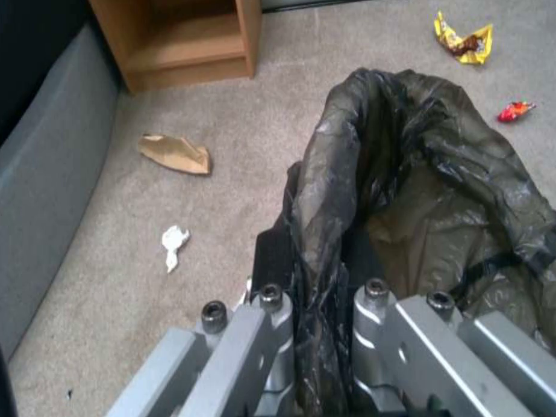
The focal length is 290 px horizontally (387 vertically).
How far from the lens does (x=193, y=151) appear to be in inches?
27.95

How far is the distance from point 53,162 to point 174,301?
35.5 cm

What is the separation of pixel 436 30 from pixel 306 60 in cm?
37.2

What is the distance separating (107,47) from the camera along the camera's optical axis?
86.7 centimetres

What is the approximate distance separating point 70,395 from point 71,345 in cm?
7.2

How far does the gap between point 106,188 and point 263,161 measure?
39.2 cm

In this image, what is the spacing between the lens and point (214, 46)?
0.895 meters

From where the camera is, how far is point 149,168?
75.0 centimetres

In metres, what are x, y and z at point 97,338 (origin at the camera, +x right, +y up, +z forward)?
(-0.339, -0.183, 0.555)

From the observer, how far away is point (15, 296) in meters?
0.552

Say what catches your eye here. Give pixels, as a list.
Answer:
- liner (426, 175)

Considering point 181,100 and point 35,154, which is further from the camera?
point 181,100

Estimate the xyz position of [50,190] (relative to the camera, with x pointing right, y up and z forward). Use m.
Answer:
(-0.477, 0.028, 0.626)

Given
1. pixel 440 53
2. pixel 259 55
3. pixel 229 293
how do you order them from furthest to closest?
pixel 259 55
pixel 440 53
pixel 229 293

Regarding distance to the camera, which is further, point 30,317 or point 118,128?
point 118,128

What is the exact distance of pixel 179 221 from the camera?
2.146 ft

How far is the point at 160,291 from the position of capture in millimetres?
581

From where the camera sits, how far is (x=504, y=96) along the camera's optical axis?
70.4cm
